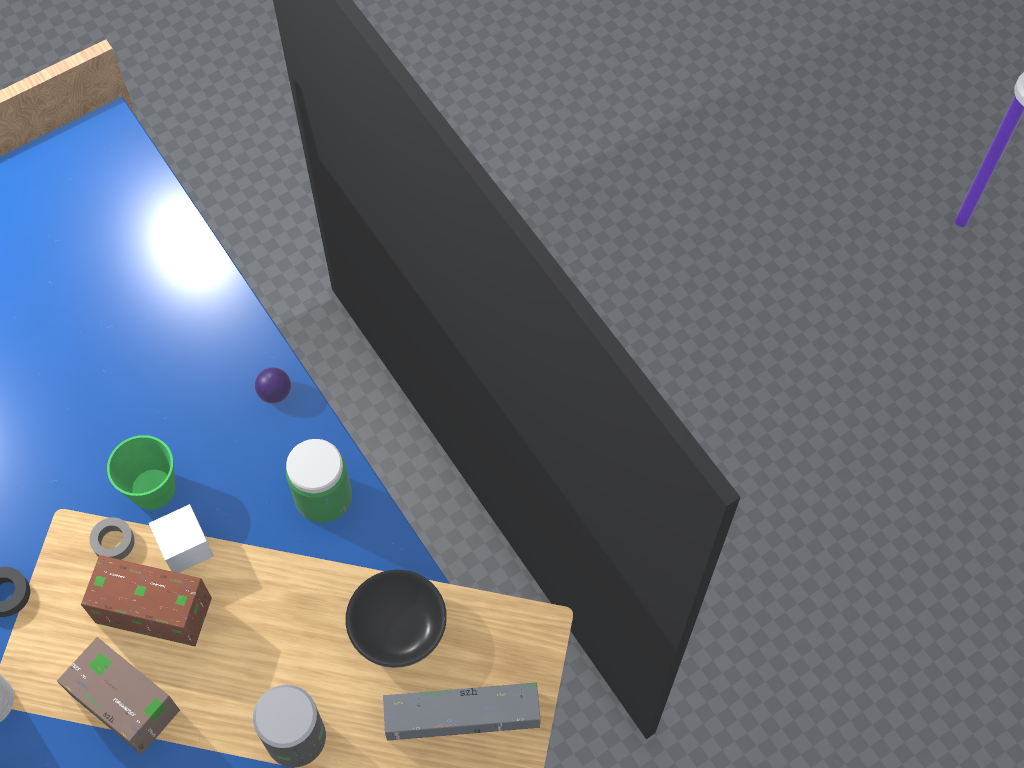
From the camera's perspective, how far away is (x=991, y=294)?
10.333ft

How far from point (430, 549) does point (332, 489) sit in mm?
1006

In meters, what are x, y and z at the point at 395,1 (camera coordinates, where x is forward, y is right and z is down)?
(3.488, -0.266, -0.873)

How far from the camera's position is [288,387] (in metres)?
2.043

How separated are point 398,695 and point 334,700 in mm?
91

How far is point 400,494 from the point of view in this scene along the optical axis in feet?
9.670

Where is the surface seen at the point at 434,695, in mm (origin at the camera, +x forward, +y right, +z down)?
(1848, -94, 377)

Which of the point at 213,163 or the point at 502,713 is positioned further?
the point at 213,163

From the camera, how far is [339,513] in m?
1.979

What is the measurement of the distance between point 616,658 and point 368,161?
37.12 inches

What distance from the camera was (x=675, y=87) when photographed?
338.2cm

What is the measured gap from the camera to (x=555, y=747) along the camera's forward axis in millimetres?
2731

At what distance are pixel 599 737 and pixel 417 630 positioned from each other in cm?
92.1

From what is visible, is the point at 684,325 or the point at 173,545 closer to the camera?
the point at 173,545

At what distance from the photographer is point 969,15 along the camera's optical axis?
3475 mm

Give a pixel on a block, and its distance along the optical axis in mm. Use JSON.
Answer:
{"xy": [181, 539], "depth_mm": 1921}

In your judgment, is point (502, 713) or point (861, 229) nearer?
point (502, 713)

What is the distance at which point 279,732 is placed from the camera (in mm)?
1758
